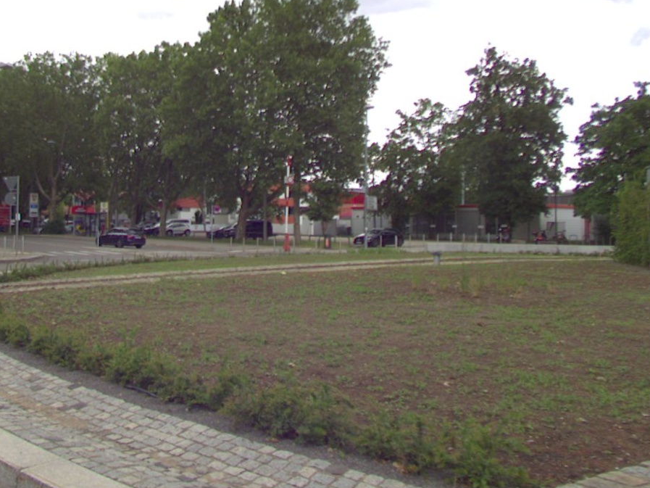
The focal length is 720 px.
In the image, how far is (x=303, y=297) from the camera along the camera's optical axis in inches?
460

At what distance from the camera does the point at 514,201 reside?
212ft

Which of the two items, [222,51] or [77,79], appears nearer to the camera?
[222,51]

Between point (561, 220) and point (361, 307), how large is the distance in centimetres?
6387

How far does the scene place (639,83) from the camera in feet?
187

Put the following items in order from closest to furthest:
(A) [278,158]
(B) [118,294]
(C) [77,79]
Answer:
1. (B) [118,294]
2. (A) [278,158]
3. (C) [77,79]

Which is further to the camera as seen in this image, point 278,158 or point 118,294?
point 278,158

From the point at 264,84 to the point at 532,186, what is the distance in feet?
82.1

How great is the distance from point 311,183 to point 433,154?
866 inches

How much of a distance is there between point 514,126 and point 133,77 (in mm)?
36954

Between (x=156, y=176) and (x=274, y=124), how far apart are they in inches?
1121

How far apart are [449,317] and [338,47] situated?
160 feet

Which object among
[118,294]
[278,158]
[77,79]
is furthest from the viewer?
[77,79]

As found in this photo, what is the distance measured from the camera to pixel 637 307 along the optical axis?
34.9 ft

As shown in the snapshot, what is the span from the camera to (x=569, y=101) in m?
63.8

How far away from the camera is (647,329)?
29.0 ft

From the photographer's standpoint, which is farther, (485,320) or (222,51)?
(222,51)

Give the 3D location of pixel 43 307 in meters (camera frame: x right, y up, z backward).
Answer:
(-4.35, -0.99, -10.75)

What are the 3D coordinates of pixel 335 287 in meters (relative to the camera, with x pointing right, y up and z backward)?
(0.15, -0.75, -13.26)

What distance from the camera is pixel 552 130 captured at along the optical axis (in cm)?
6339

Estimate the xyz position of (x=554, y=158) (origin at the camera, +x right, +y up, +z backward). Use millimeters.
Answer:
(19127, 7235, -66887)

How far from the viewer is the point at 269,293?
40.8 feet

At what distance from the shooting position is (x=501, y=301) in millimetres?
11460
